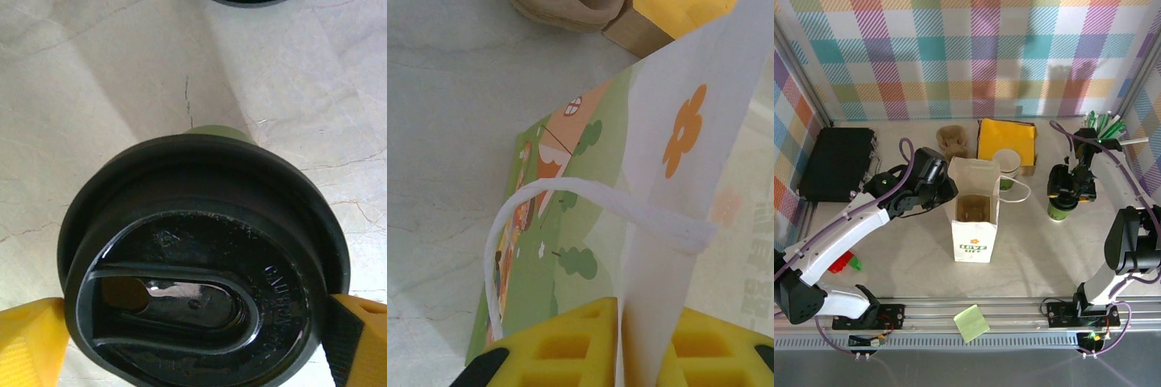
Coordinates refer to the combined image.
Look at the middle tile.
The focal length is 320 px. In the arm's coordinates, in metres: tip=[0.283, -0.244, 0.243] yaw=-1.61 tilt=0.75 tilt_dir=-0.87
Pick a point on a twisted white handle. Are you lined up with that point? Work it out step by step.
Twisted white handle: pixel (535, 194)
Where the gripper would land, going straight down: (538, 268)
Gap right in the image ~ 0.010 m
Gap up in the image ~ 0.038 m
Image right, in the arm's axes = (cos(yaw), sin(yaw)) = (cos(-1.61), sin(-1.61)) = (-0.039, -0.999)
Image up, in the arm's axes = (-sin(yaw), cos(yaw)) = (0.999, -0.039)
Move = gap right * image right + gap up * image up = 0.010 * (-0.039, -0.999) + 0.038 * (0.999, -0.039) = (0.038, -0.011) m
New position = tip + move = (0.283, -0.244) + (0.038, -0.011) = (0.321, -0.255) m
Distance to move = sqrt(0.038**2 + (-0.011)**2) = 0.040 m
Lined up (within 0.02 m)? 0.040 >= 0.02, so no
